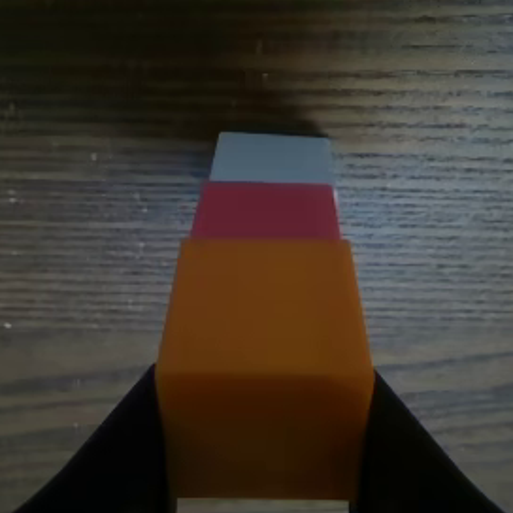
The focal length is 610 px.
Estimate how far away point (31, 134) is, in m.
0.145
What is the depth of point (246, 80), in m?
0.138
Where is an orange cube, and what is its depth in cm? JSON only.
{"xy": [264, 364], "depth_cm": 7.8}
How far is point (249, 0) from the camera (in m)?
0.130
